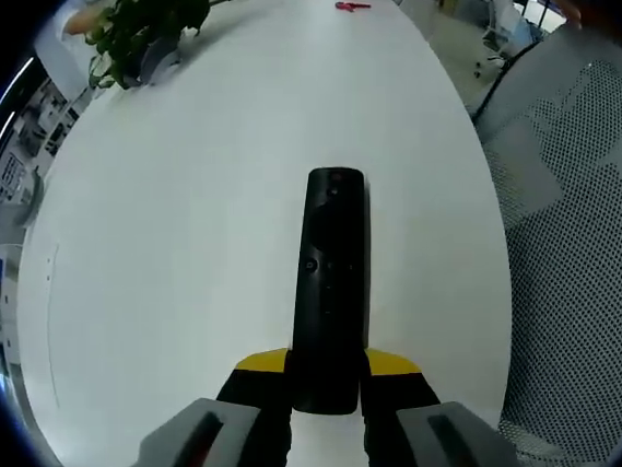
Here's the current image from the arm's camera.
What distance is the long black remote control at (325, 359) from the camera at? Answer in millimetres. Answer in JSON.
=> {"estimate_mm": 100}
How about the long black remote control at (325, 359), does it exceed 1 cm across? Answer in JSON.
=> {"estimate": true}
